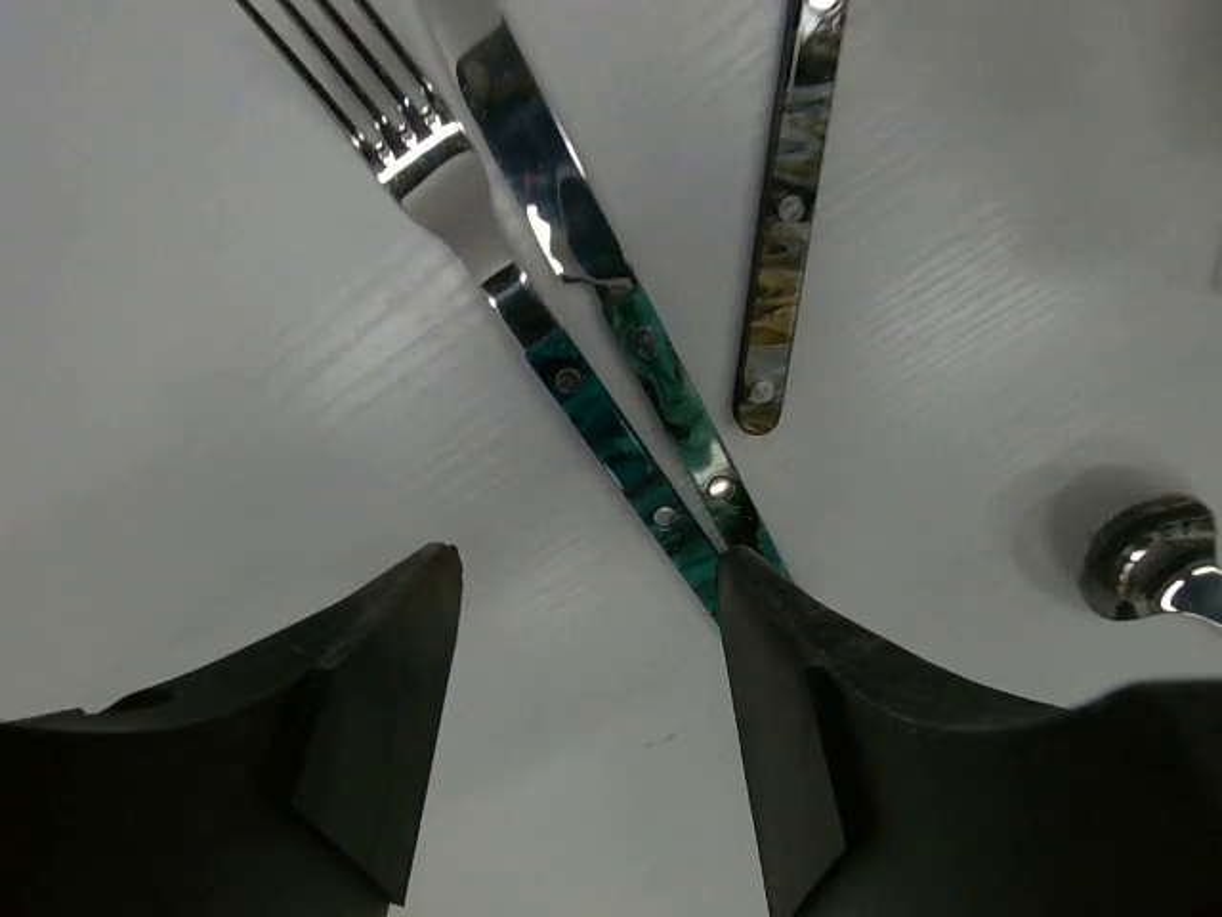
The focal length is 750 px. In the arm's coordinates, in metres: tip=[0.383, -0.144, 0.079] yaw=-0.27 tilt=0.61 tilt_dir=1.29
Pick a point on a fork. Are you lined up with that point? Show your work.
Fork: pixel (413, 144)
Going straight down, the gripper lands at: (593, 468)
Error right in the picture ≈ -0.042 m
Error up in the picture ≈ 0.083 m
Picture right, in the arm's axes = (cos(yaw), sin(yaw)) = (cos(-0.27), sin(-0.27)) = (0.964, -0.267)
Picture up, in the arm's axes = (-sin(yaw), cos(yaw)) = (0.267, 0.964)
Move = error right × picture right + error up × picture up = -0.042 × (0.964, -0.267) + 0.083 × (0.267, 0.964) = (-0.018, 0.091) m
Target = tip + move = (0.383, -0.144) + (-0.018, 0.091) = (0.365, -0.053) m
Length of the move = √((-0.018)² + 0.091²) = 0.093 m
Lined up (within 0.02 m)? 0.093 ≥ 0.02, so no
